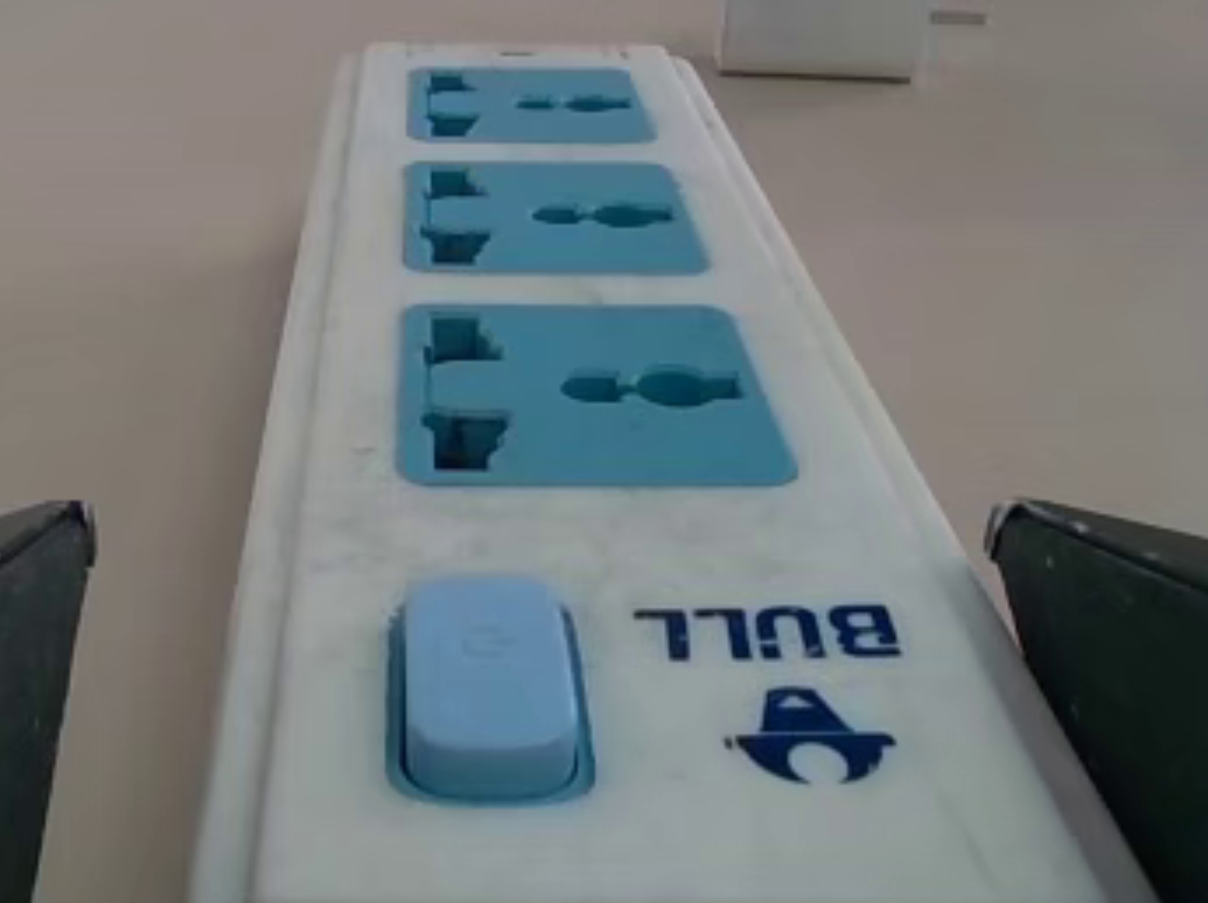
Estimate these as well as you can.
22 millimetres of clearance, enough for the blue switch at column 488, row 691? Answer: Yes.
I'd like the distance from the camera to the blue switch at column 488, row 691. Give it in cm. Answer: Its depth is about 8.7 centimetres.
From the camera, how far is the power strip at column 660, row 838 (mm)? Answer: Roughly 81 millimetres from the viewpoint.
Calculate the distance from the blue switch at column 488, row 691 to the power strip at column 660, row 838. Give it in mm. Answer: Somewhere around 14 millimetres.
